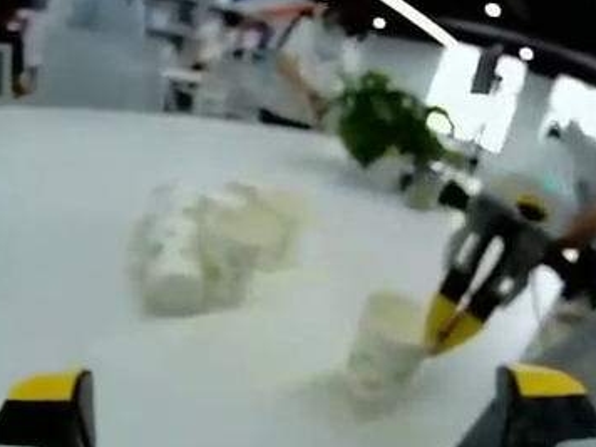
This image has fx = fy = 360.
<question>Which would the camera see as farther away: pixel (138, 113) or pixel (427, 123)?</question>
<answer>Pixel (138, 113)</answer>
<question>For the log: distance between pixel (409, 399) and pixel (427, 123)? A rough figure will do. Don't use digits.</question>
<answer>Seventy-four centimetres</answer>
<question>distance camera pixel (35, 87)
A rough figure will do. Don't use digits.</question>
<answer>Eighty-two centimetres</answer>
